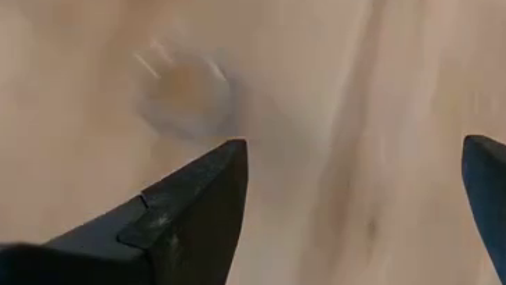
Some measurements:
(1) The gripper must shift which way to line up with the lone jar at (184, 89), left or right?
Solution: left
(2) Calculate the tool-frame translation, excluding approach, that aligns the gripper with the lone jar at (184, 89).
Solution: left 7.6 cm, down 3.1 cm
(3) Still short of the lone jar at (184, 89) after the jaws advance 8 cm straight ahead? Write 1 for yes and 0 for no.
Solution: 1
